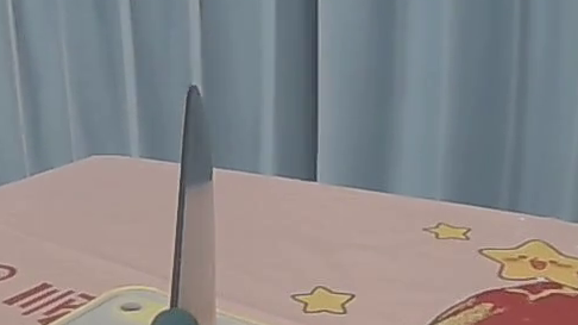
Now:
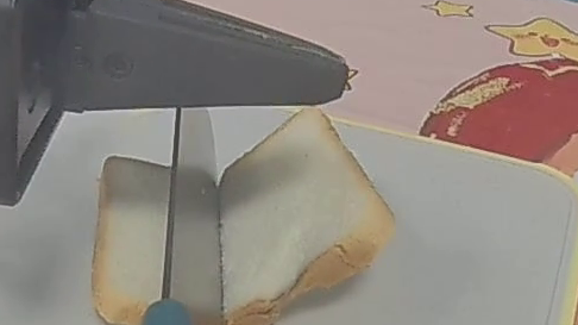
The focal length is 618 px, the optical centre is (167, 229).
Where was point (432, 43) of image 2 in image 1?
[427, 268]
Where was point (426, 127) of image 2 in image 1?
out of view
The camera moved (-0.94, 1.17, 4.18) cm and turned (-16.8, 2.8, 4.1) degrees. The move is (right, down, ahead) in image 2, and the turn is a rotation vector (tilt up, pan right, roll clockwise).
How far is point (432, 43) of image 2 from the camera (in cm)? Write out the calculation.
In image 1: (427, 268)
Lens distortion: too large to triangulate
Depth by eye ~ 35.2 cm
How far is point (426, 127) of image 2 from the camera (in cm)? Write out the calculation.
In image 1: out of view, so can't triangulate
Depth by eye ~ 27.2 cm
